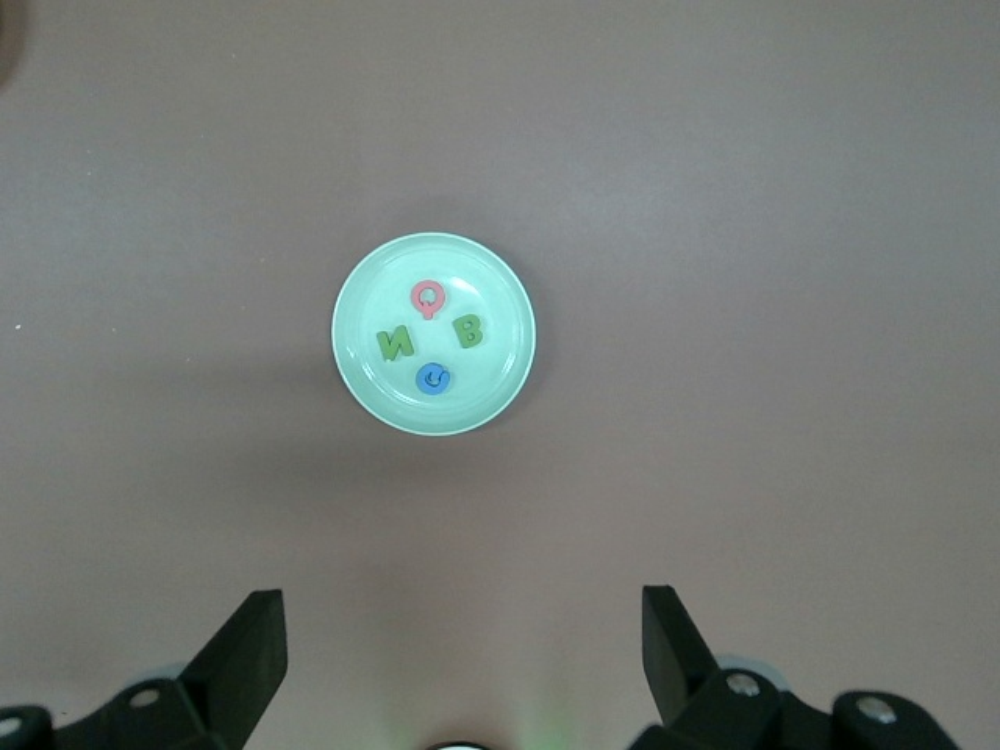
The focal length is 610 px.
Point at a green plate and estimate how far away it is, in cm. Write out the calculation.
Location: (432, 332)
Edges: (361, 262), (506, 406)
Span in pixels = sqrt((506 - 361)^2 + (406 - 262)^2) = 204 px
Real span: about 19.8 cm
Distance = focal length * real span / span in pixels = 610 * 19.8 / 204 = 59.2 cm
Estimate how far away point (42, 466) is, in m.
0.64
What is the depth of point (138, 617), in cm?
66.9
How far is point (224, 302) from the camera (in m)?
0.61
